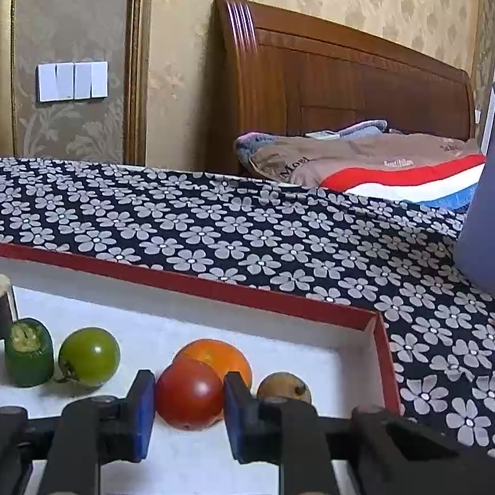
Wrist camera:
Input: If a pointer landed on the green tomato at <90, 353> when it was meant for the small brown fruit at <276, 385>, which direction would correct it, right or left?
Output: right
Input: Seen from the camera, does reaching the small brown fruit at <276, 385> from its right put the hand between the green tomato at <90, 353> and the small brown fruit at <276, 385>?
Output: no
